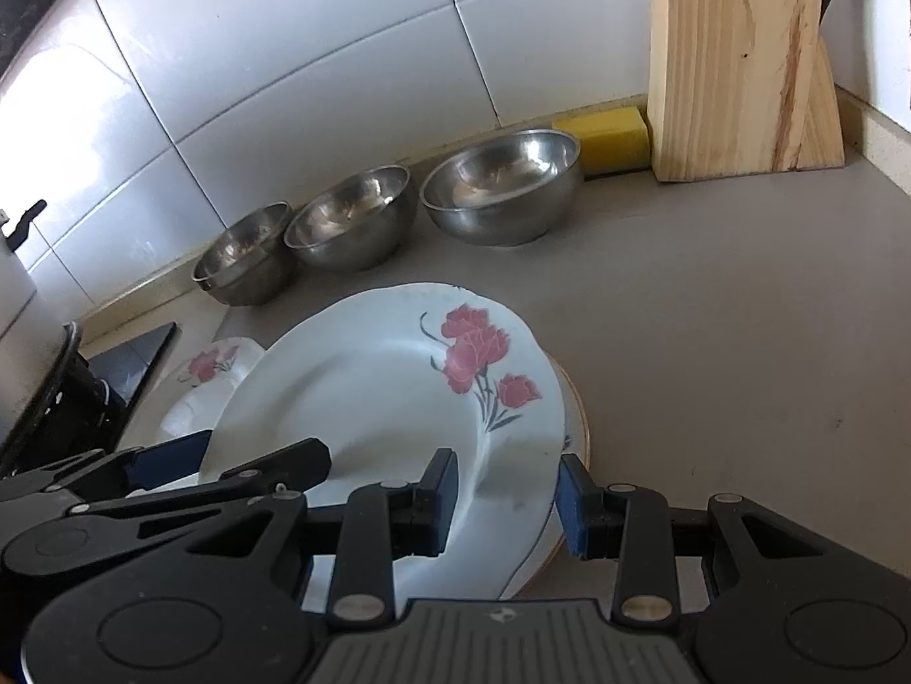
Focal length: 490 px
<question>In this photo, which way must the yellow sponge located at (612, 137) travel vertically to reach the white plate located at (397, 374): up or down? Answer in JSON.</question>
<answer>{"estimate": "down"}</answer>
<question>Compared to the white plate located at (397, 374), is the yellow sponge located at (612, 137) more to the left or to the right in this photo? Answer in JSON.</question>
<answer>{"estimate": "right"}</answer>
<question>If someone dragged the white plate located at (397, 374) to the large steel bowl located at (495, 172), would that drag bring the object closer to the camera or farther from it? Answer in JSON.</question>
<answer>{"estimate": "farther"}</answer>
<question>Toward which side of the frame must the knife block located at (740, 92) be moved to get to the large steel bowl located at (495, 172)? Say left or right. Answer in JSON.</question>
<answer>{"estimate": "left"}</answer>
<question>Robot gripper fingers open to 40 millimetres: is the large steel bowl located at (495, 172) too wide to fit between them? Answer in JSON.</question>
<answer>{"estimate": true}</answer>
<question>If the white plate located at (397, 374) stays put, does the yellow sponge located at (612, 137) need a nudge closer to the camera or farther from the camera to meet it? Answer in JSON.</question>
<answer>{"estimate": "closer"}</answer>
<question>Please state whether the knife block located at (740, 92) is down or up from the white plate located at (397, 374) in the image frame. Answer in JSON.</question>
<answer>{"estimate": "up"}</answer>
